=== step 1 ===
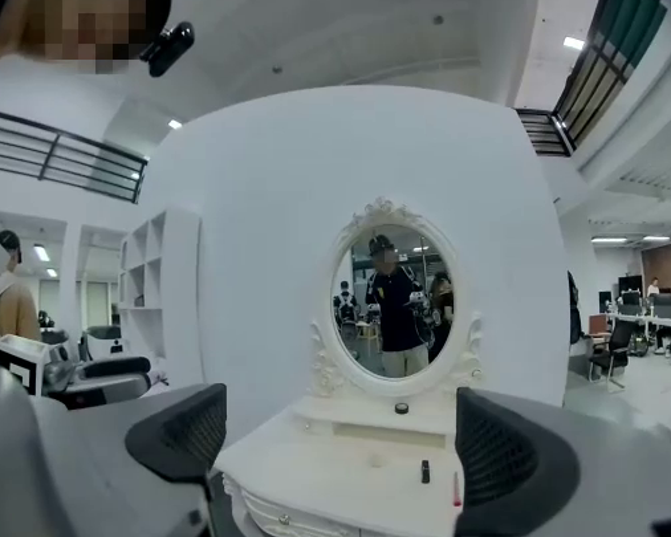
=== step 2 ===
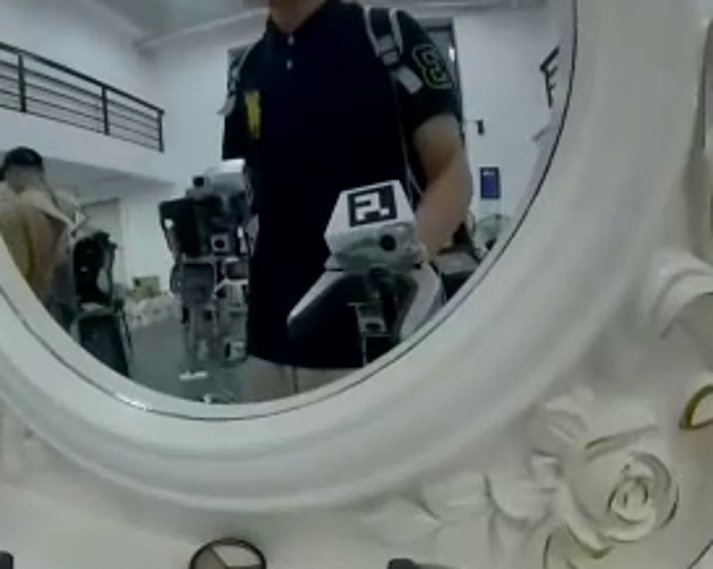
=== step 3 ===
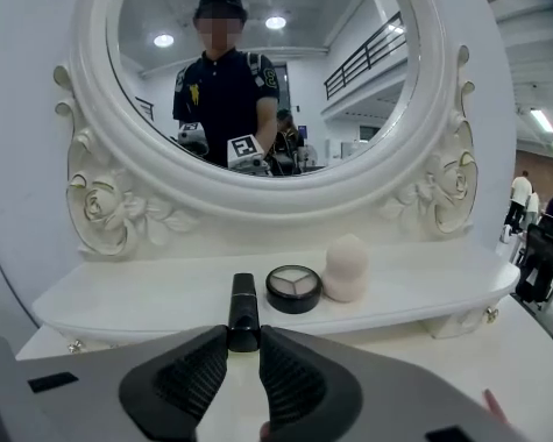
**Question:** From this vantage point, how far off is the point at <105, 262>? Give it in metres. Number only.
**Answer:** 0.199

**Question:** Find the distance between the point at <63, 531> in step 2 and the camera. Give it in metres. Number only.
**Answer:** 0.205

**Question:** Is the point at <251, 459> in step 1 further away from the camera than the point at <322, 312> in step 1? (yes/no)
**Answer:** no

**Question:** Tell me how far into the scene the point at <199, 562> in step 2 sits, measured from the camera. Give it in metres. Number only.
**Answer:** 0.196

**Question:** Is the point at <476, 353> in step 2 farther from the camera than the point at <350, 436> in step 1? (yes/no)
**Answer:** no

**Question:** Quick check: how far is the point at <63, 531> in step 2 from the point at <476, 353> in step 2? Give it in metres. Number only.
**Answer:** 0.313

